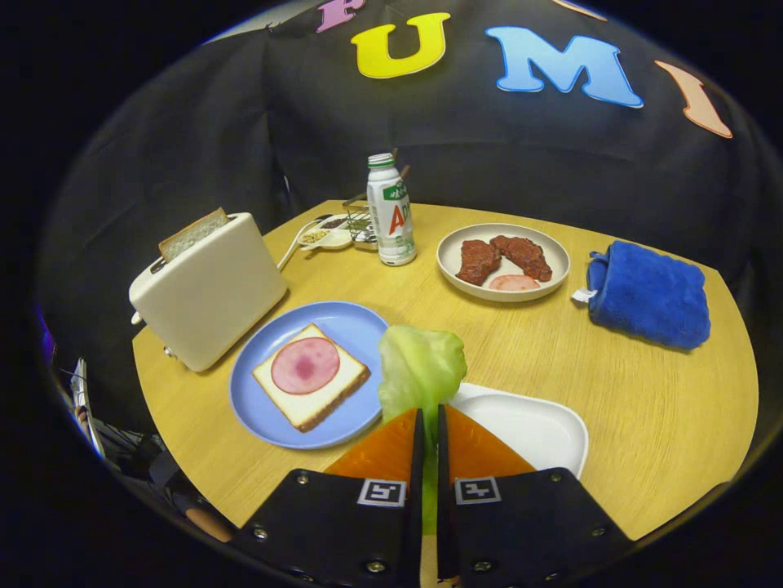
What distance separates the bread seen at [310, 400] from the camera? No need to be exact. 9in
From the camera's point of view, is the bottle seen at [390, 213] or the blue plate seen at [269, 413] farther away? The bottle
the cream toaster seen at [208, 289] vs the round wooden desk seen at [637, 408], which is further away The cream toaster
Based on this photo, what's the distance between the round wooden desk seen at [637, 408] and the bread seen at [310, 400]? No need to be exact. 13in
